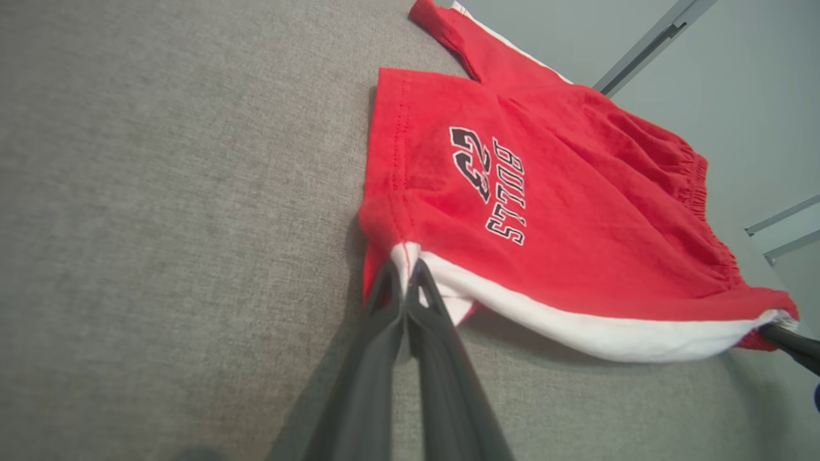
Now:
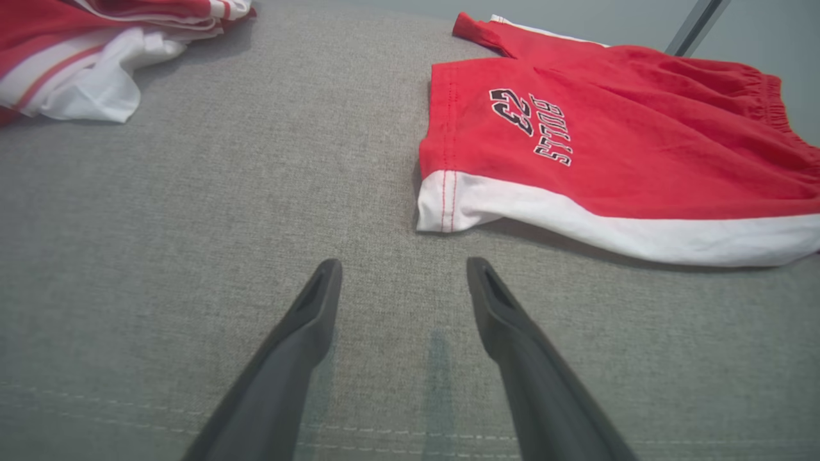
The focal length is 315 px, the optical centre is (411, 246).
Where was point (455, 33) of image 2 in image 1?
[411, 17]
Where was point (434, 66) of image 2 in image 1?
[383, 71]
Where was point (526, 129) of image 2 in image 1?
[484, 193]
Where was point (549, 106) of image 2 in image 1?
[512, 158]
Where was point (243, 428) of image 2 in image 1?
on the gripper
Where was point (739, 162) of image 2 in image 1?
[672, 255]
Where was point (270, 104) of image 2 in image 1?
[103, 80]
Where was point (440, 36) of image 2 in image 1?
[393, 16]
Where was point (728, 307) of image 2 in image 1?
[644, 421]
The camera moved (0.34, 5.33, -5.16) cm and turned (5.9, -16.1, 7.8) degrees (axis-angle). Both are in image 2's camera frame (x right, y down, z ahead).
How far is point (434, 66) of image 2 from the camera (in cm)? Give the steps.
Match in image 1: (383, 71)
Lens distortion: small
With the camera's turn undone = (383, 71) rotated by (-5.9, 16.1, -7.8) degrees = (451, 110)
Disparity in y = 110 - 66 = 44 px
Pixels from centre = 110 - 246 = -136 px
Depth = (focal length * move down - pixels from centre * move ahead) / disparity = (315 * 5.33 - (-136) * (-5.16)) / 44 = (1678.95 - 701.76) / 44 = 977.19 / 44 = 22.2 cm
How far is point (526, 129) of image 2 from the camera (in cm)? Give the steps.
Match in image 1: (484, 193)
Lens distortion: small
With the camera's turn undone = (484, 193) rotated by (-5.9, 16.1, -7.8) degrees = (578, 205)
Disparity in y = 205 - 129 = 76 px
Pixels from centre = 205 - 246 = -41 px
Depth = (focal length * move down - pixels from centre * move ahead) / disparity = (315 * 5.33 - (-41) * (-5.16)) / 76 = (1678.95 - 211.56) / 76 = 1467.39 / 76 = 19.3 cm
